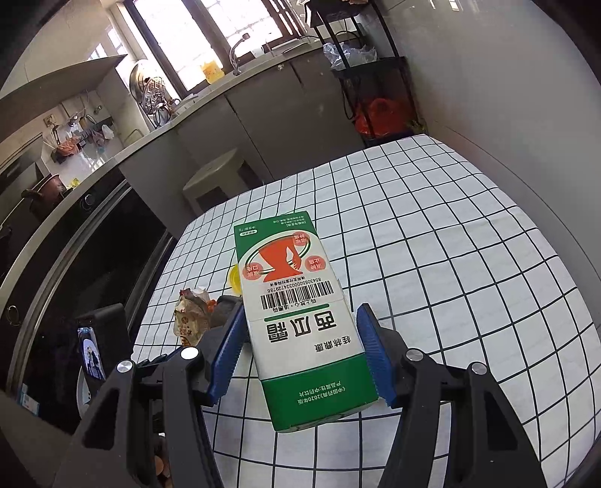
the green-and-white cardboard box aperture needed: 4.8 cm
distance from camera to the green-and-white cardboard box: 8.9 cm
